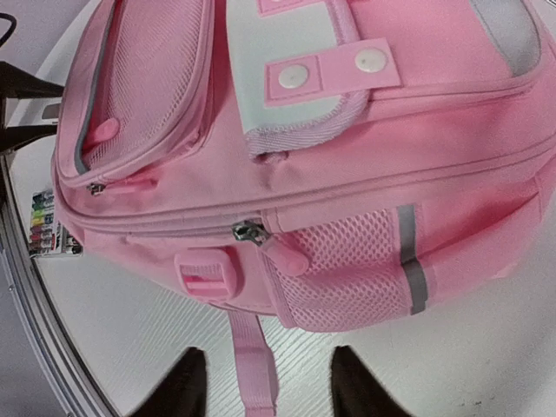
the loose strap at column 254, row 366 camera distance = 22.6 cm.
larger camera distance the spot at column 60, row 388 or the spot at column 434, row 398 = The spot at column 60, row 388.
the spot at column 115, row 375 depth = 27.9 cm.
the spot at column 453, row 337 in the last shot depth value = 18.3 cm.
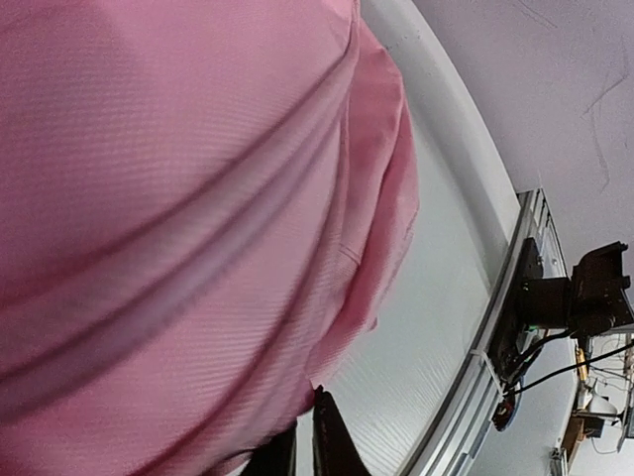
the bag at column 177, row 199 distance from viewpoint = 11.2 cm.
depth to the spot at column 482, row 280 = 33.5 cm.
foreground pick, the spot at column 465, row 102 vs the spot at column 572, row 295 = The spot at column 572, row 295.
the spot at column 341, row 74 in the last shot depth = 17.7 cm.
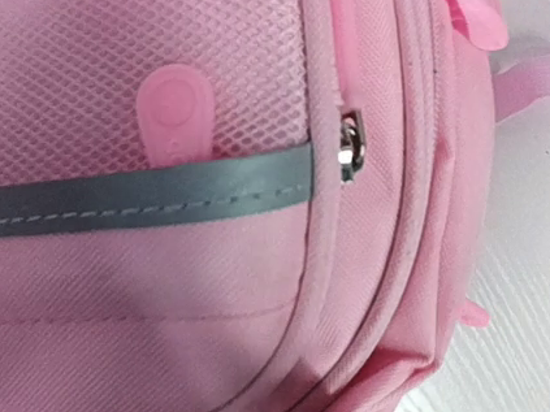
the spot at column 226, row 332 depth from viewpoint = 8.5 cm.
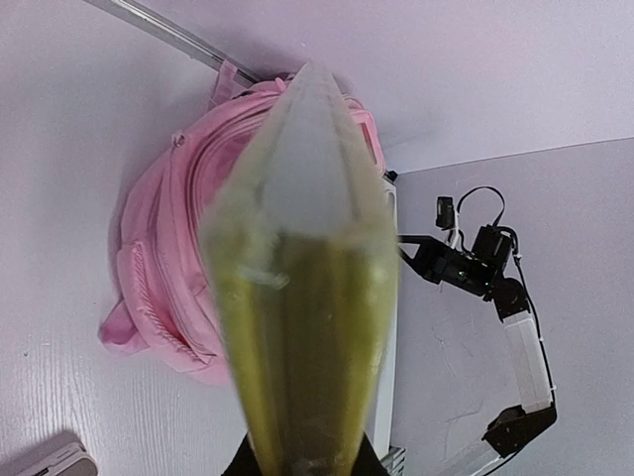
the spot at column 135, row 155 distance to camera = 32.4 cm.
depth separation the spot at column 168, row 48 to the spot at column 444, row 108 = 21.4 cm.
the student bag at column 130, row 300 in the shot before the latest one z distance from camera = 7.9 cm.
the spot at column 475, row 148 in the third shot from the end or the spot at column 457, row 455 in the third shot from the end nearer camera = The spot at column 457, row 455 in the third shot from the end.
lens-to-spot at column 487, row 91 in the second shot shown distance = 39.1 cm.
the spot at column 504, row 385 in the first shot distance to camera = 15.9 cm.
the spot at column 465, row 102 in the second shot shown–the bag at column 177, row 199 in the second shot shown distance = 39.1 cm.
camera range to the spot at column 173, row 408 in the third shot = 8.7 cm.
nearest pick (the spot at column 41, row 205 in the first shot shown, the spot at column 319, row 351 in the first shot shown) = The spot at column 319, row 351 in the first shot shown.
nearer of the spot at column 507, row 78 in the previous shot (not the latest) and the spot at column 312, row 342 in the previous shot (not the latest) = The spot at column 312, row 342 in the previous shot (not the latest).
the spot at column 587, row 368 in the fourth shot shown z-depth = 52.0 cm.
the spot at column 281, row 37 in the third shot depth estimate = 7.4 cm.
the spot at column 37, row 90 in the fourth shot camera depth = 23.3 cm.
